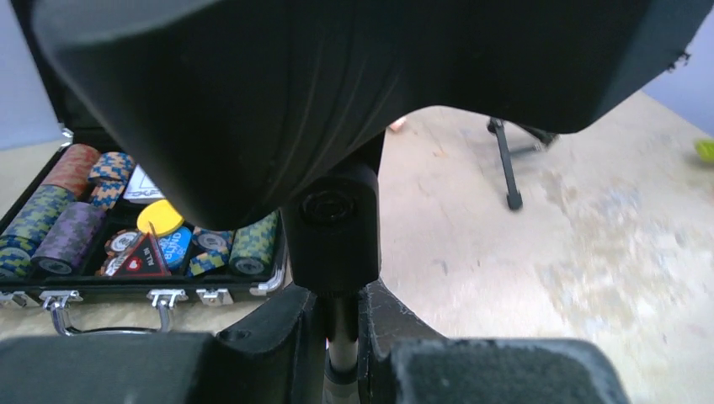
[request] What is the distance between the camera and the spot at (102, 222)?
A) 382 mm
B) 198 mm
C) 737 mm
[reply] A
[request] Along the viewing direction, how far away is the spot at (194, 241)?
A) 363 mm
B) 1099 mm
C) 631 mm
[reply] A
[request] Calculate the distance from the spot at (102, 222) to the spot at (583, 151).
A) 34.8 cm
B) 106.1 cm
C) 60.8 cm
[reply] C
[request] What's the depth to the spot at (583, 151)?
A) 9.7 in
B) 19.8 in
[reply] B
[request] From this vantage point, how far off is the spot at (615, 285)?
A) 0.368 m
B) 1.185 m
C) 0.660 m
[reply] A
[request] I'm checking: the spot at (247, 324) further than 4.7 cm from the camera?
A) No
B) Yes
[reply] B
